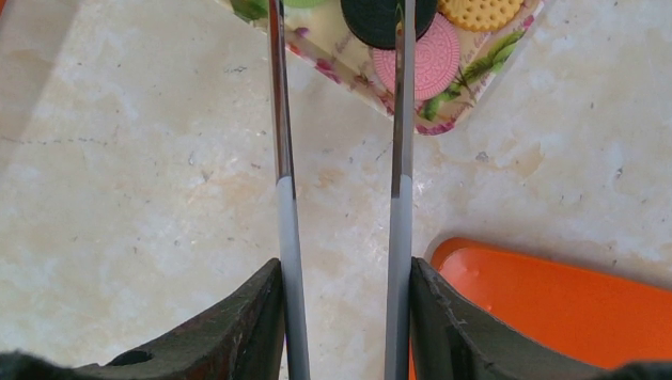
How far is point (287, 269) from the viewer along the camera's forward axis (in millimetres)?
132

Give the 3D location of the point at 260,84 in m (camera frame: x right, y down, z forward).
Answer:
(-0.038, -0.053, 0.239)

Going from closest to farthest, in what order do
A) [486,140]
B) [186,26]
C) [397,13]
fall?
[397,13] → [186,26] → [486,140]

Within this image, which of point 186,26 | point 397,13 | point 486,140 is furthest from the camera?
point 486,140

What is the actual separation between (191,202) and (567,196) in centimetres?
21.2

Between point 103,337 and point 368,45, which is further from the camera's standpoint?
point 103,337

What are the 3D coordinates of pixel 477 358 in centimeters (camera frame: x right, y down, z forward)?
(2.2, 2.6, 7.0)

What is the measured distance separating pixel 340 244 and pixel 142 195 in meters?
0.108

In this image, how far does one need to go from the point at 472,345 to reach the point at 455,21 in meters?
0.189

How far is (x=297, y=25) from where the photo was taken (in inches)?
9.05

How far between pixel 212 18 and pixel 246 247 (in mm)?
119

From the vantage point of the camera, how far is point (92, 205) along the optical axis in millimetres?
247

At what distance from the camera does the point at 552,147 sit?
0.255m

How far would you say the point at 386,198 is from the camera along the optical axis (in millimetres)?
256

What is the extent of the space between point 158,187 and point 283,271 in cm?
14.3

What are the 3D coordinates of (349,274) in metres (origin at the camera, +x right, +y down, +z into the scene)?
(0.008, 0.049, 0.264)

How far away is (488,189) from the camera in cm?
25.8

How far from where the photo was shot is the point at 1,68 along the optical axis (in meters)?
0.231

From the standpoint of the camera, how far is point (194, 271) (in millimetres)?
258

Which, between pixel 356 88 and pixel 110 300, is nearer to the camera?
pixel 356 88

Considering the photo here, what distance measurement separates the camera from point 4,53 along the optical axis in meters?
0.230

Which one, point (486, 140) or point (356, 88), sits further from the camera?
point (486, 140)

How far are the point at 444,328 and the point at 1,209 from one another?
0.819 ft
